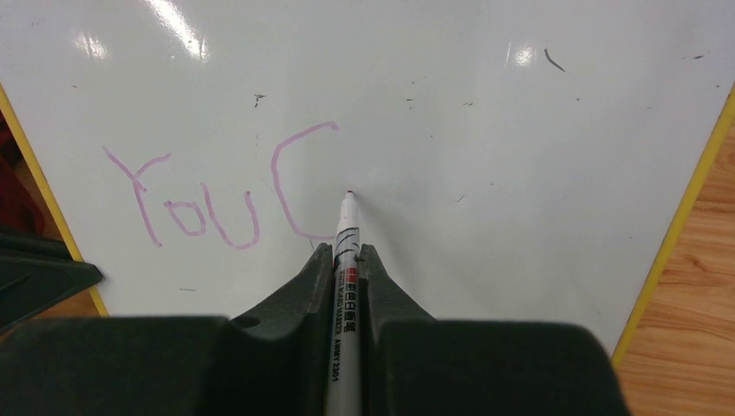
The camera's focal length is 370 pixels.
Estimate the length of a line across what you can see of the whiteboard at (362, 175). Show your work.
Real span: about 33.7 cm
Edge pixels: (45, 175), (690, 175)
Span in the image = 690 - 45 = 645 px
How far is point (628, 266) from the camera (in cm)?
20.3
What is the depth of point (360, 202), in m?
0.199
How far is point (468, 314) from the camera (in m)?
0.227
